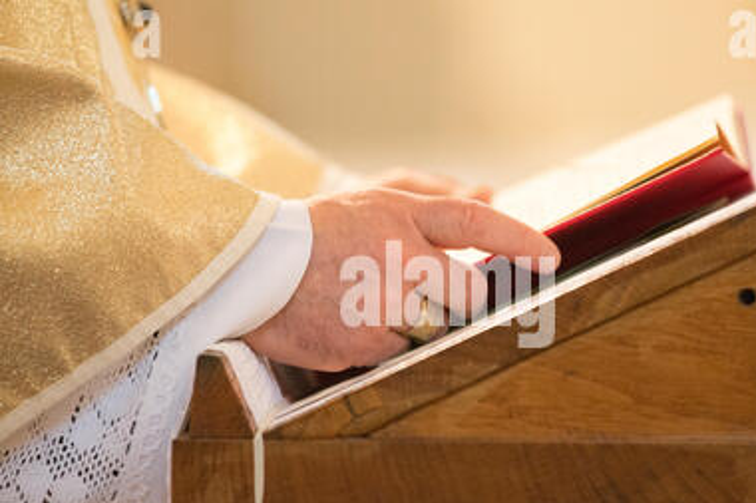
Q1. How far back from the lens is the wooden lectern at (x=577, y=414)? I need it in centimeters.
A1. 108.2cm.

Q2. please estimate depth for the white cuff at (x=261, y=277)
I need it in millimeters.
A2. 1168mm.

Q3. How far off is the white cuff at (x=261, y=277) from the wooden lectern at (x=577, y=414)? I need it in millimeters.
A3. 233mm.

